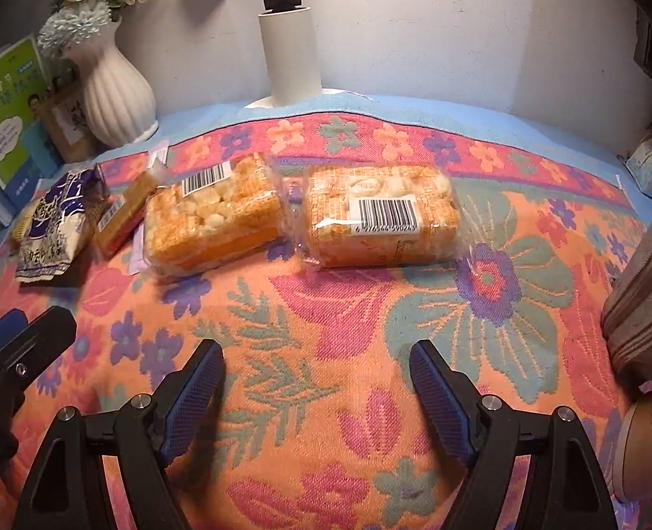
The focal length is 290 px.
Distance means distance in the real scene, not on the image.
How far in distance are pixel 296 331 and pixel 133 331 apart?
9.3 centimetres

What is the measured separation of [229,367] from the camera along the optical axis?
0.12 m

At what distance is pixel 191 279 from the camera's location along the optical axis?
148 mm

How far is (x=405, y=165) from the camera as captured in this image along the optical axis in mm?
143

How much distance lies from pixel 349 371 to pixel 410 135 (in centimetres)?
16.1

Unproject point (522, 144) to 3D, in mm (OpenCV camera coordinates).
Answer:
(175, -106, 194)

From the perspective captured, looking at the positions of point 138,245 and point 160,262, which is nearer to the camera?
point 160,262

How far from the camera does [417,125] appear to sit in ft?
0.61

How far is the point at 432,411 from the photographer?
89 mm

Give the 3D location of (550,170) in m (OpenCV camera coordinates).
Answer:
(0.193, -0.080, 0.179)

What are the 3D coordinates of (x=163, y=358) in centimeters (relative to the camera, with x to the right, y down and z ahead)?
(-8.1, 4.7, 12.2)

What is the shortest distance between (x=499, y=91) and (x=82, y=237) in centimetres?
43.3

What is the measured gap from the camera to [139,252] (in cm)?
16.2

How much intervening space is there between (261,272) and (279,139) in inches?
3.81

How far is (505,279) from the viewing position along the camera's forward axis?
133 mm

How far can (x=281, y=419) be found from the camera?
0.11 metres

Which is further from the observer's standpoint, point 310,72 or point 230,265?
point 310,72

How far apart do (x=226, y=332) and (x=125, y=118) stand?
29.2cm

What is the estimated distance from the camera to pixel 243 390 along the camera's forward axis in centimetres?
11.3

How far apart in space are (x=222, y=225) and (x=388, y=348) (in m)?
0.10

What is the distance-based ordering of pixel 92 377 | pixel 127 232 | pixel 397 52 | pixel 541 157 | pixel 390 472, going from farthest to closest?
1. pixel 397 52
2. pixel 541 157
3. pixel 127 232
4. pixel 92 377
5. pixel 390 472

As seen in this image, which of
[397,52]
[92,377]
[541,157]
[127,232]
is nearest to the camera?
[92,377]

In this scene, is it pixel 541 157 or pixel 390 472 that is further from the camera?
pixel 541 157
